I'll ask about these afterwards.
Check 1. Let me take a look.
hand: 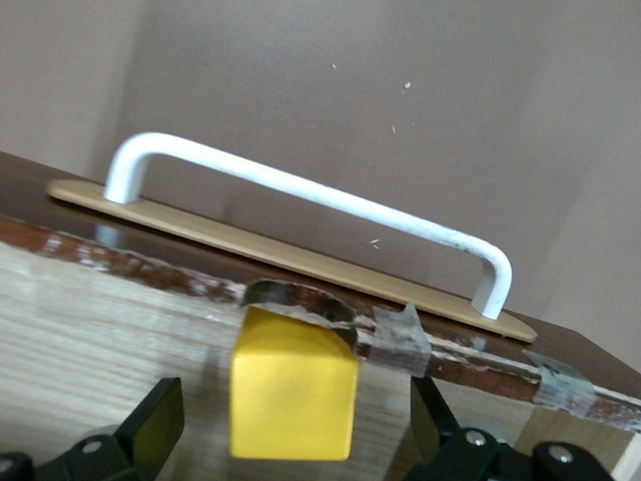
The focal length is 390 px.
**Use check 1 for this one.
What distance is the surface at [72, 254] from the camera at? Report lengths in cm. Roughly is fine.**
11 cm

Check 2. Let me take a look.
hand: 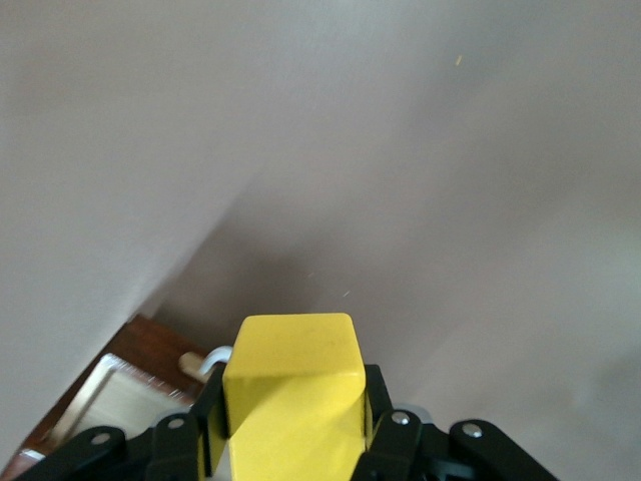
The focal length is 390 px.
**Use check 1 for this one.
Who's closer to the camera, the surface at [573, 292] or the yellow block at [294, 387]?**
the yellow block at [294, 387]

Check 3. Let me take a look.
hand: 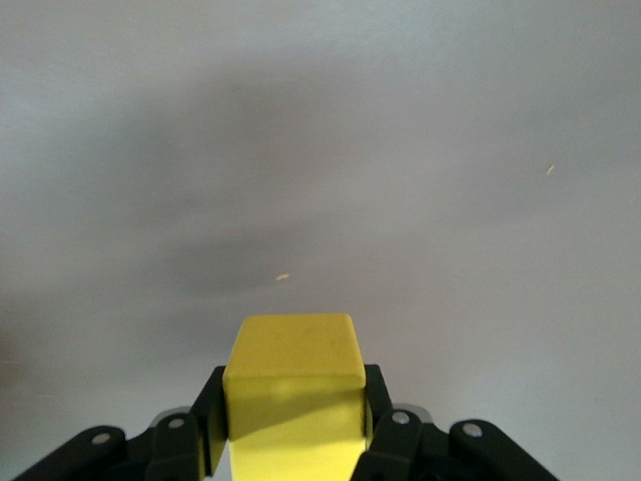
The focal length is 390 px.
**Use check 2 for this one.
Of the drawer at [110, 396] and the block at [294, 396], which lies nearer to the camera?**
the block

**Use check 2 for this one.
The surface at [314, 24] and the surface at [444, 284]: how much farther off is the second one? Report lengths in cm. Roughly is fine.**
11 cm

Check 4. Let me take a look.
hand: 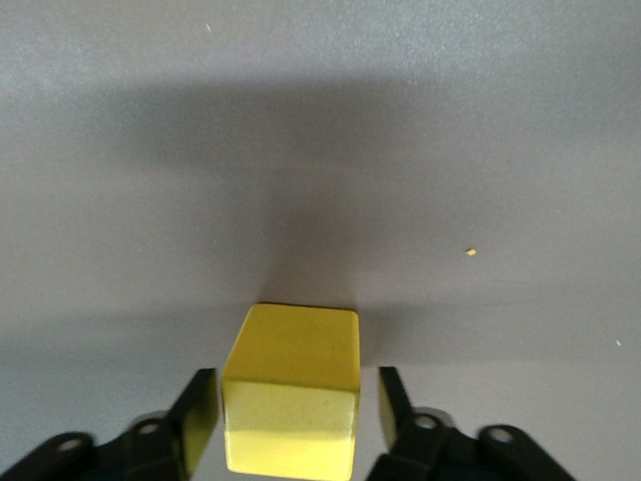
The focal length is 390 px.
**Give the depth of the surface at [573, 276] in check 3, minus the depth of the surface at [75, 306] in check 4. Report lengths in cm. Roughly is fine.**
17 cm

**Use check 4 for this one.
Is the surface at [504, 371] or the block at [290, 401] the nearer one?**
the block at [290, 401]

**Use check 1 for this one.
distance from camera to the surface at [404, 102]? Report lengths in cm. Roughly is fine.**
28 cm

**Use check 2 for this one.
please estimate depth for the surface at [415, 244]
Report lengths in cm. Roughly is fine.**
51 cm

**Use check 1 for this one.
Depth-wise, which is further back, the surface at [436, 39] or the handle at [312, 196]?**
the surface at [436, 39]

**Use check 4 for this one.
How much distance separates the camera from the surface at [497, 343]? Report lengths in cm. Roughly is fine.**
18 cm

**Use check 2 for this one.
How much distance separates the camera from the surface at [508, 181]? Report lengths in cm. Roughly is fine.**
49 cm

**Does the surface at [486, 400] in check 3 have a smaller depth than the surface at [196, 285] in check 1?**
no

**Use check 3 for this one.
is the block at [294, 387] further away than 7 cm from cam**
yes

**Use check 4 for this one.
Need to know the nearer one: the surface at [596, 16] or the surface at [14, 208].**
the surface at [596, 16]

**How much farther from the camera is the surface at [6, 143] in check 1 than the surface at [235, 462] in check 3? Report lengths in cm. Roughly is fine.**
13 cm

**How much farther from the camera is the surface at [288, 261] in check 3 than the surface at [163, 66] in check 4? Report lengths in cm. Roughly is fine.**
21 cm

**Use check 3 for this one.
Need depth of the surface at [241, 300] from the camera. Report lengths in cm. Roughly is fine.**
37 cm

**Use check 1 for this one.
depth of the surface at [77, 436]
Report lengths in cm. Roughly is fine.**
20 cm

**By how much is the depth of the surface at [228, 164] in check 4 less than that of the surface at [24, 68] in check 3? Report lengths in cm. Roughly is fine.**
13 cm

